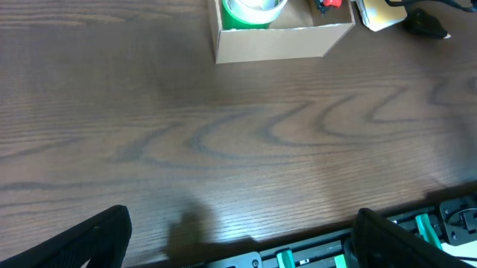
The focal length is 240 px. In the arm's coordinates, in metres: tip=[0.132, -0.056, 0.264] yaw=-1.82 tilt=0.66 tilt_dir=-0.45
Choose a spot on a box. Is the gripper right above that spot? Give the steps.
Box: pixel (302, 34)
Going straight down, the gripper lands at: (211, 189)
Error right in the picture ≈ 0.116 m
Error up in the picture ≈ 0.215 m
Picture right, in the arm's axes = (cos(yaw), sin(yaw)) = (cos(-1.82), sin(-1.82)) = (-0.247, -0.969)
Picture up, in the arm's axes = (-sin(yaw), cos(yaw)) = (0.969, -0.247)
Move = error right · picture right + error up · picture up = 0.116 · (-0.247, -0.969) + 0.215 · (0.969, -0.247) = (0.180, -0.166) m
New position = tip + move = (0.132, -0.056) + (0.180, -0.166) = (0.312, -0.222) m
Length of the move = √(0.180² + (-0.166)²) = 0.245 m
Lined up (within 0.02 m)? 0.245 ≥ 0.02, so no
